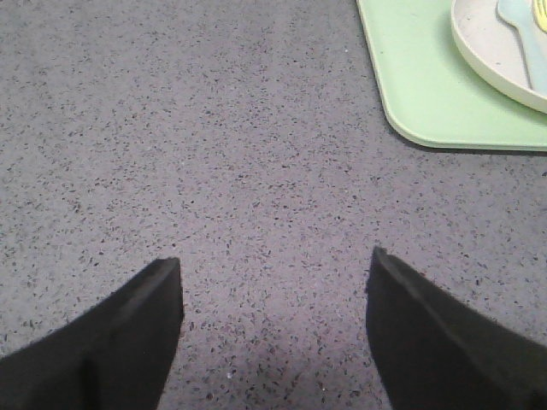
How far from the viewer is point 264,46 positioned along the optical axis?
0.372 m

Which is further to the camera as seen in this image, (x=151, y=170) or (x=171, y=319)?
(x=151, y=170)

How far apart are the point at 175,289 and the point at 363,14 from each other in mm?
362

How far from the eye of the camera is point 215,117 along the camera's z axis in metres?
0.315

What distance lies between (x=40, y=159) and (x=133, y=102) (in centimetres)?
7.6

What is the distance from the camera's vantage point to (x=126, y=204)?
0.263 metres

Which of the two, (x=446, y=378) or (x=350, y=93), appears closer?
(x=446, y=378)

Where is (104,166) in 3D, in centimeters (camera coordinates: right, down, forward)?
(-11.2, -1.3, 27.9)

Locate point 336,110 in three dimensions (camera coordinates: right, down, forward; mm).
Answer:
(49, -60, 332)

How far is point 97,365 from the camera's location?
7.1 centimetres

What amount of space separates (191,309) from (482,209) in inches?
7.98

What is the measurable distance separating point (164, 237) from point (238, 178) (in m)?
0.063

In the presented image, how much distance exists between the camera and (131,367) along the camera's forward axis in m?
0.083

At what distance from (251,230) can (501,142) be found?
0.645 feet

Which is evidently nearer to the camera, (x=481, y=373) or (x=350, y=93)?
(x=481, y=373)

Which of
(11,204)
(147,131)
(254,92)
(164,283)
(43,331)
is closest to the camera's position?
(164,283)

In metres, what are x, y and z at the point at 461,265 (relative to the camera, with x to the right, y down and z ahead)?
(0.115, 0.049, 0.261)

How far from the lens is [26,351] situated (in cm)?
7.0

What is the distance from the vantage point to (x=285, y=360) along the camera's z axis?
217 mm

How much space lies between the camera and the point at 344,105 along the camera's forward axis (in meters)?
0.337

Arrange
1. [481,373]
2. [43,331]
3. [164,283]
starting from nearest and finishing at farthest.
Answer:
[481,373] < [164,283] < [43,331]

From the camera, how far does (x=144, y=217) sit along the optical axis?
25.9cm

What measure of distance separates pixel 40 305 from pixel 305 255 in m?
0.147
